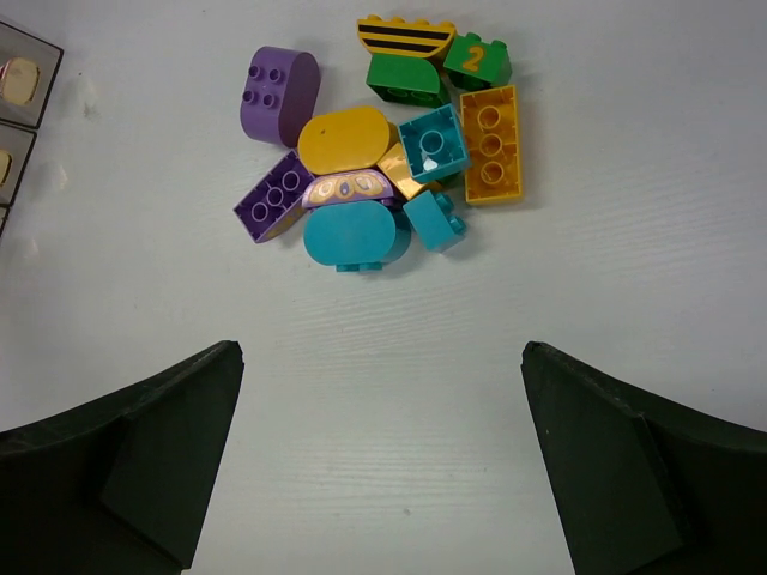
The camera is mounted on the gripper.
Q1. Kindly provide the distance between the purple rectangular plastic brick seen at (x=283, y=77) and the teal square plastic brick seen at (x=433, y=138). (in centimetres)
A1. 11.3 centimetres.

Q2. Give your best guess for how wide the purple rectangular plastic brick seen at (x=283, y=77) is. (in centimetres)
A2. 4.7 centimetres.

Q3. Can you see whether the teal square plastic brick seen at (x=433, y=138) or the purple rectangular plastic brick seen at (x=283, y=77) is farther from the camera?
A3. The purple rectangular plastic brick.

